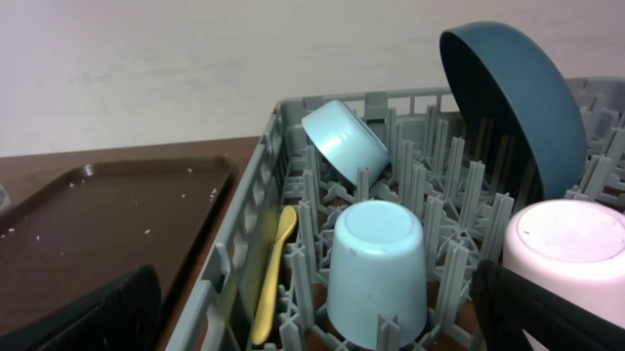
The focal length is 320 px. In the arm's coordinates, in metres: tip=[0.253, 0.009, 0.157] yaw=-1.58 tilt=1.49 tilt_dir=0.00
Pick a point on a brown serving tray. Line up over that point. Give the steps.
Brown serving tray: pixel (115, 218)
Going straight down, the gripper lands: below the image
Offset right in the image ≈ -0.282 m
Offset up in the image ≈ 0.270 m
Image right, in the arm's axes = (cos(yaw), sin(yaw)) = (cos(-1.58), sin(-1.58)) = (-0.009, -1.000)
Image up, in the arm's axes = (-sin(yaw), cos(yaw)) = (1.000, -0.009)
Move = offset right * image right + offset up * image up = -0.282 * (-0.009, -1.000) + 0.270 * (1.000, -0.009) = (0.273, 0.280) m
Goal = tip + move = (0.253, 0.009) + (0.273, 0.280) = (0.526, 0.289) m
Length of the move = sqrt(0.273^2 + 0.280^2) = 0.391 m
Already lined up (within 0.02 m)? 0.391 >= 0.02, so no
